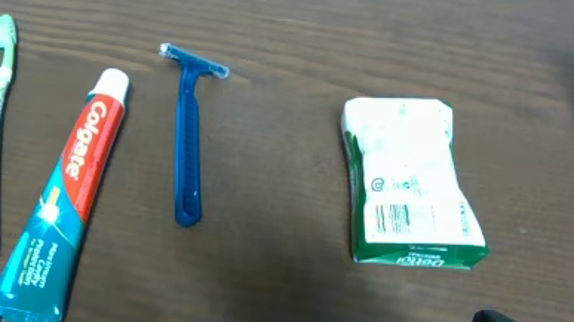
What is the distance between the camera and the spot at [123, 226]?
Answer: Somewhere near 22.8cm.
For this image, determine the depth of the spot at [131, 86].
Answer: Close to 28.7cm.
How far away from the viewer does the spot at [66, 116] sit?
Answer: 26.7cm or so.
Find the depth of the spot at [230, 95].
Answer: That's 29.3cm.
